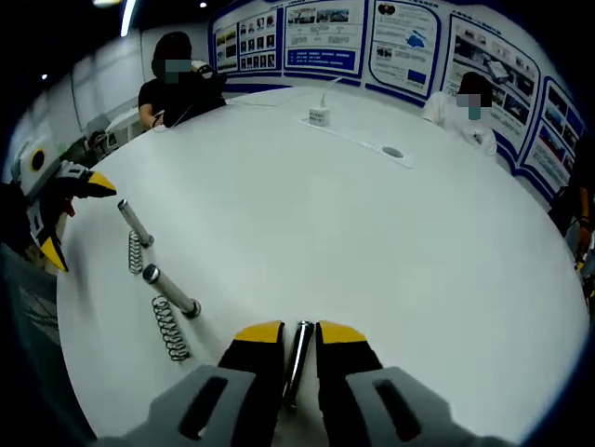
Q: Is the point at (201,335) more remote from the camera than the point at (251,181)?
1) Yes
2) No
A: 2)
Q: What is the distance between the camera and the point at (244,293)?
1) 0.225 m
2) 0.140 m
A: 2)
Q: Compute the depth difference, the point at (337,257) minus the point at (163,277).
1) 0.130 m
2) 0.076 m
A: 2)
Q: Distance of the point at (201,335) relative to the point at (163,277)?
1) 0.109 m
2) 0.213 m
3) 0.056 m
4) 0.029 m
A: 3)
Q: Which sits further from the lens, the point at (338,315) or the point at (243,194)?
1) the point at (243,194)
2) the point at (338,315)
A: 1)
Q: The point at (338,315) is how far from the point at (251,181)?
1) 0.183 m
2) 0.366 m
A: 1)
